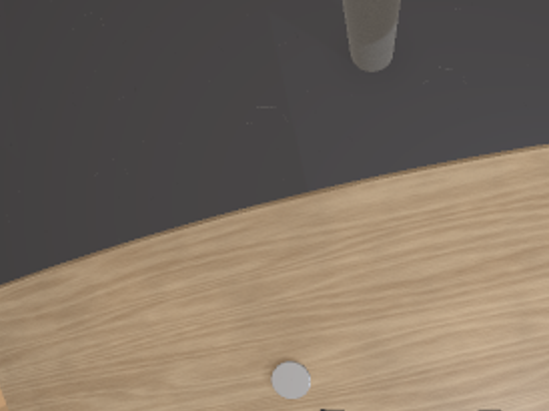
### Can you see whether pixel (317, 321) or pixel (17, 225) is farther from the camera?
pixel (17, 225)

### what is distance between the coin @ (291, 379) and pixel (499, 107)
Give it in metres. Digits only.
0.917

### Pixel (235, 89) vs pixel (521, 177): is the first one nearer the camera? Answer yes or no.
No.

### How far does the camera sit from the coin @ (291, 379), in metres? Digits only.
0.235

